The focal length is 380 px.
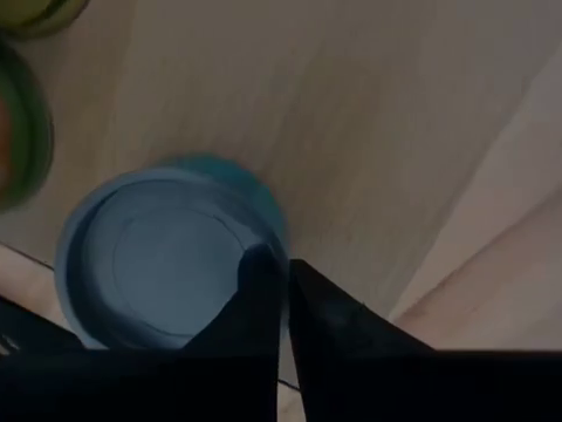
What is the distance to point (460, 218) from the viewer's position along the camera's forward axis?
0.26 meters

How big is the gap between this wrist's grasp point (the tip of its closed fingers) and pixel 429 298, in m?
0.20

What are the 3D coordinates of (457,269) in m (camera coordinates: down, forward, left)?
(0.041, 0.273, -0.123)

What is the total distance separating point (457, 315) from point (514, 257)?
5.6 centimetres

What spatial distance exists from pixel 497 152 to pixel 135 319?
0.24 meters

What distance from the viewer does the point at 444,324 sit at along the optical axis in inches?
11.21

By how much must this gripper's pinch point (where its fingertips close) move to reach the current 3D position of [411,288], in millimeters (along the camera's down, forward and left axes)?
(36, 171, -92)

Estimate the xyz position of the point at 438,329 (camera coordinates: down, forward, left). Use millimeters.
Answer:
(88, 287, -116)

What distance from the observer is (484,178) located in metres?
0.26

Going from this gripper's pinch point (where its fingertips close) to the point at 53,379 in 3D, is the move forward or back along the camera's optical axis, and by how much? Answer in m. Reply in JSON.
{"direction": "back", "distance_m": 0.077}

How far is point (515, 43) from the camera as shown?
234 millimetres

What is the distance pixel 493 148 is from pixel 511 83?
0.04 meters

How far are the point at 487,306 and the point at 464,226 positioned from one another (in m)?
0.06

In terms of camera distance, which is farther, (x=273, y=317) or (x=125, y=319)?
(x=125, y=319)

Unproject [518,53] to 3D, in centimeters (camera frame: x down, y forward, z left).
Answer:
(-9.4, 23.5, -14.0)

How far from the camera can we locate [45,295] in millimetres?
312

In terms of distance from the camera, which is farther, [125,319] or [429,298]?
[429,298]

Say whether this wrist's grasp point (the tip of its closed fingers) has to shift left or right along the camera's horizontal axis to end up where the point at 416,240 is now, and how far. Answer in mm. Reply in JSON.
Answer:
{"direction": "right", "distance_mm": 92}

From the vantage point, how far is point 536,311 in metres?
0.28

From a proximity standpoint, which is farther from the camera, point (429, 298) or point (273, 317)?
point (429, 298)

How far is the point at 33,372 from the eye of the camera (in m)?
0.03

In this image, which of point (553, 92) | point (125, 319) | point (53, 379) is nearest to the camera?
point (53, 379)

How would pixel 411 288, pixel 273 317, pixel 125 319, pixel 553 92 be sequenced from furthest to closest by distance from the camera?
pixel 411 288 → pixel 553 92 → pixel 125 319 → pixel 273 317

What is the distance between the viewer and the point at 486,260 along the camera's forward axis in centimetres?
26.9

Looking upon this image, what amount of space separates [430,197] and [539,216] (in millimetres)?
69

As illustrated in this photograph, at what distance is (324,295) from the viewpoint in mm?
81

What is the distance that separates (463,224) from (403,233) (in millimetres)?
39
